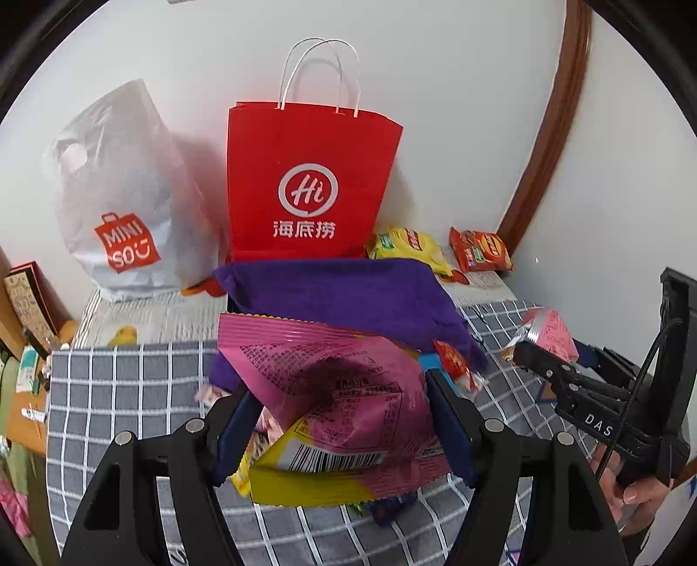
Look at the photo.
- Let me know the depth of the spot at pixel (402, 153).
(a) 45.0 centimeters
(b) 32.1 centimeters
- (a)
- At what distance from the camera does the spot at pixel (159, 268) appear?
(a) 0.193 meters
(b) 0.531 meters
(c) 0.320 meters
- (c)
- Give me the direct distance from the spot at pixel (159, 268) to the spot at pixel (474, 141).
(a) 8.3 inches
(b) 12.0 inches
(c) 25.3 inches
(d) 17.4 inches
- (c)
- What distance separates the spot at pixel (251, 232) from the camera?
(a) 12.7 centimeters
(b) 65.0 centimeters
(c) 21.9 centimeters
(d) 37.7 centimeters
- (d)
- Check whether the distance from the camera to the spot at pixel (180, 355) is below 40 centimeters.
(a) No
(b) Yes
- (b)
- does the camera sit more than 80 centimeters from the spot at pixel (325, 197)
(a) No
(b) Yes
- (a)
